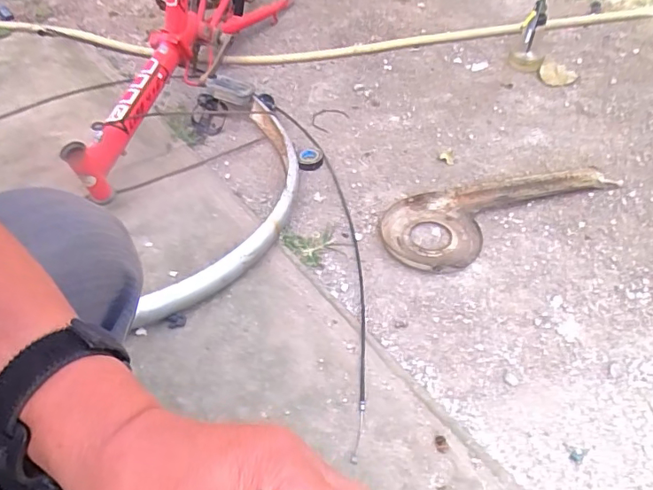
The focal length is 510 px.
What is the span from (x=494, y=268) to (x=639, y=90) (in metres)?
0.51

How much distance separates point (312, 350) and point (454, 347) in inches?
7.88

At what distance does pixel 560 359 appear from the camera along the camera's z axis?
67.9cm

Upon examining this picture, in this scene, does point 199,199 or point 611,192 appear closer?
point 611,192

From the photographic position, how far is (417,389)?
669mm

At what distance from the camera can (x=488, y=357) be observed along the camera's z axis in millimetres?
692

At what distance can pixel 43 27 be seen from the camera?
1.47 metres

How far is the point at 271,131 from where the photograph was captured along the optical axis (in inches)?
40.80

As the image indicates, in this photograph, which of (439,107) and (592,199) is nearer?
(592,199)

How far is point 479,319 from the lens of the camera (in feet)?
2.40

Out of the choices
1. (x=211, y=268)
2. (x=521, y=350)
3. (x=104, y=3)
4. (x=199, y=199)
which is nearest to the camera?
(x=521, y=350)

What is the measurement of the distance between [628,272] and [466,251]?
23.4 cm

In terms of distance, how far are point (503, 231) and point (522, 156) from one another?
183mm

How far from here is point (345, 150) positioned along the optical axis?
1008 millimetres

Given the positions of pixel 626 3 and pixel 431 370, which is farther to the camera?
pixel 626 3

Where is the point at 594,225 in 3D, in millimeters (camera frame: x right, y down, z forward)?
(430, -31, 810)

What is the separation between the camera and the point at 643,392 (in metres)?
0.64

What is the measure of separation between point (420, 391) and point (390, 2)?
1.06 m

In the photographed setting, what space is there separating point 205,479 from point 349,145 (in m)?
0.87

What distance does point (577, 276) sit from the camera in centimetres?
75.6

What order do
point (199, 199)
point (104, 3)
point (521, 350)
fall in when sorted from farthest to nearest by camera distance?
point (104, 3) → point (199, 199) → point (521, 350)

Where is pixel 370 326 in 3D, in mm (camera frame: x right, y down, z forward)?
(65, 119, 739)

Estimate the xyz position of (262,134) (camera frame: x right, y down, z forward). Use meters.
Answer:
(-0.134, -0.232, 1.058)
